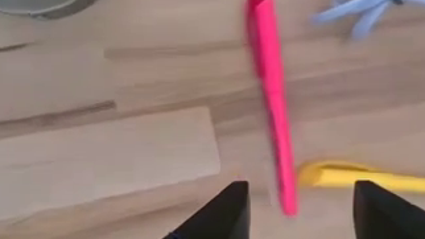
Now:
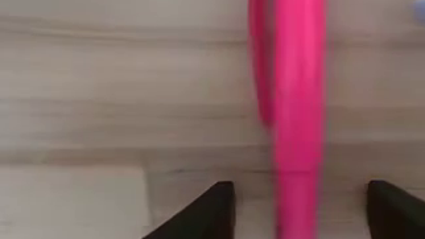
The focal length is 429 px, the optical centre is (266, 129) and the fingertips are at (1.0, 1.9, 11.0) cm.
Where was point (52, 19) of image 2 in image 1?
[163, 47]
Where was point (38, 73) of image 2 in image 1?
[158, 71]
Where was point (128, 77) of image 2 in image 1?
[198, 66]
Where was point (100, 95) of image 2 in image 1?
[186, 76]
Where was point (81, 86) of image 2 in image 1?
[177, 74]
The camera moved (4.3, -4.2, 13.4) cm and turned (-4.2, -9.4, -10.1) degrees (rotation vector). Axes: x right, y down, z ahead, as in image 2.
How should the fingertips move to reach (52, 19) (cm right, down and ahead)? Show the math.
In image 1: (163, 47)
Lens distortion: small
With the camera's turn undone = (163, 47) rotated by (4.2, 9.4, 10.1) degrees = (252, 6)
Disparity in x = 252 − 52 = 200 px
Pixels from centre = 252 − 266 = -14 px
Depth = (focal length × move right − pixels from centre × move ahead) / disparity = (429 × 4.3 − (-14) × 13.4) / 200 = (1844.7 − (-187.6)) / 200 = 2032.3 / 200 = 10.2 cm
Right of the camera = (x − centre x) × depth / focal length = (52 − 266) × 10.2 / 429 = -5.1 cm
Down from the camera = (y − centre y) × depth / focal length = (19 − 129) × 10.2 / 429 = -2.6 cm
Offset = (right, down, depth) − fingertips = (-5.1, -2.6, 10.2) − (1.0, 1.9, 11.0) = (-6.1, -4.5, -0.8) cm
Would closing now pinch that exact spot? no
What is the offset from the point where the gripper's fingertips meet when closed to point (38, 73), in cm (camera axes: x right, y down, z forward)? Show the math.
In image 1: (158, 71)
Lens distortion: small
With the camera's turn undone = (158, 71) rotated by (4.2, 9.4, 10.1) degrees = (244, 29)
Disparity in x = 244 − 38 = 206 px
Pixels from centre = 244 − 266 = -22 px
Depth = (focal length × move right − pixels from centre × move ahead) / disparity = (429 × 4.3 − (-22) × 13.4) / 206 = (1844.7 − (-294.8)) / 206 = 2139.5 / 206 = 10.4 cm
Right of the camera = (x − centre x) × depth / focal length = (38 − 266) × 10.4 / 429 = -5.5 cm
Down from the camera = (y − centre y) × depth / focal length = (73 − 129) × 10.4 / 429 = -1.4 cm
Offset = (right, down, depth) − fingertips = (-5.5, -1.4, 10.4) − (1.0, 1.9, 11.0) = (-6.5, -3.3, -0.6) cm
Would closing now pinch that exact spot? no
